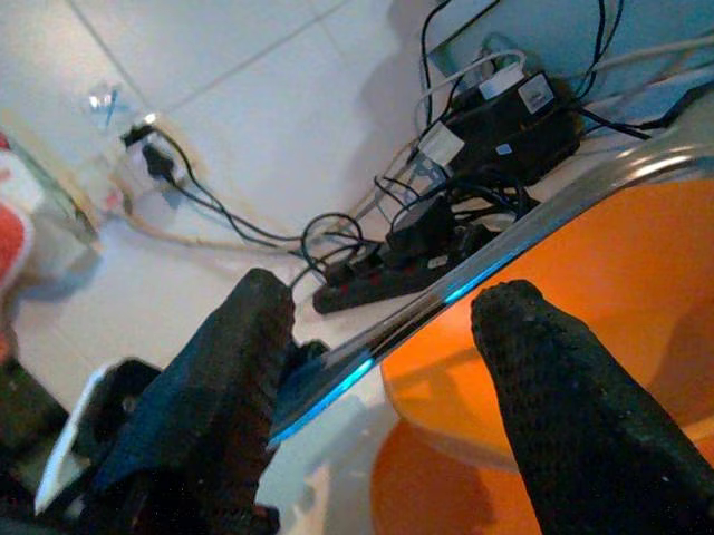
The surface at column 107, row 307 lies at roughly 65 cm from the camera.
The distance from the camera to the surface at column 111, row 70 is 62 cm.
In the depth comparison of the surface at column 198, row 340 and the surface at column 93, row 270, the closer one is the surface at column 198, row 340.
A straight line from the surface at column 399, row 35 to the surface at column 107, row 307 would be 61 cm long.
The scene depth at the surface at column 446, row 79 is 66 cm.
The camera is separated from the surface at column 386, row 204 by 74 cm.
Along the camera's viewing axis, the surface at column 399, row 35 is 72 cm out.
